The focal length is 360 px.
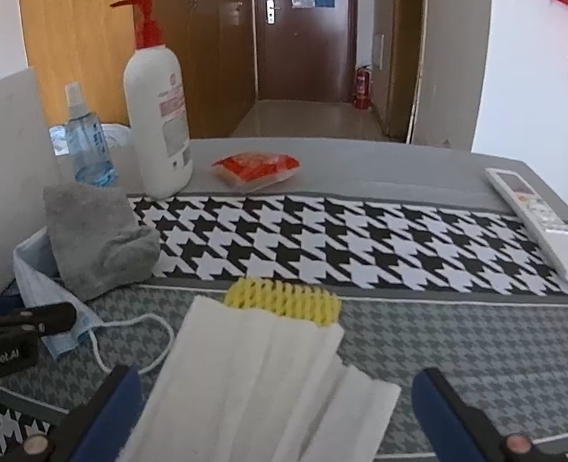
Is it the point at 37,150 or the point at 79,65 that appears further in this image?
the point at 79,65

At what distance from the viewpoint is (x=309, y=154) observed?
16.48 inches

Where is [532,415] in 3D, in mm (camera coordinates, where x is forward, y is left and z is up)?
(140, -139, -96)

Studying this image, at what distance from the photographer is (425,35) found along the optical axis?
1.609 meters

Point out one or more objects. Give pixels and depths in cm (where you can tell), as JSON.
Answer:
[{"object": "white remote", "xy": [545, 225], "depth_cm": 26.1}, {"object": "blue spray bottle", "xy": [87, 138], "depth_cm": 34.0}, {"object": "red snack packet", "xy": [255, 167], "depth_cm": 33.2}, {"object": "folded white tissue", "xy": [252, 433], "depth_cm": 13.0}, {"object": "yellow foam net", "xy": [281, 303]}, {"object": "white pump bottle", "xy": [157, 109], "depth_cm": 28.9}]

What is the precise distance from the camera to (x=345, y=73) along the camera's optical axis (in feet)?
11.333

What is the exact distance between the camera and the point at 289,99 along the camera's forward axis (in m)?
3.683

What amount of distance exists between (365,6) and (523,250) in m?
3.647

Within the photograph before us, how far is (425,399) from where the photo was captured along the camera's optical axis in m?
0.093

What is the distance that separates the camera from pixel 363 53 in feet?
10.853

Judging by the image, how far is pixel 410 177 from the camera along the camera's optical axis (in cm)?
37.3

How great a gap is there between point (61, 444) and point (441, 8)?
185.6 cm

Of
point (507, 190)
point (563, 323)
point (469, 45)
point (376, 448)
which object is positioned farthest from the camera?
point (469, 45)

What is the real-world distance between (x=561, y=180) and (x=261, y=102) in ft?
10.130

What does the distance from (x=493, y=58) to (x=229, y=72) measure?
2.060 m

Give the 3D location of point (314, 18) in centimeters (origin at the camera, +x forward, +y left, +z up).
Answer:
(315.8, -31.9, 217.8)

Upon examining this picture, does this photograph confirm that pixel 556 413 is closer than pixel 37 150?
Yes

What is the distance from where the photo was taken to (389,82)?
2536mm
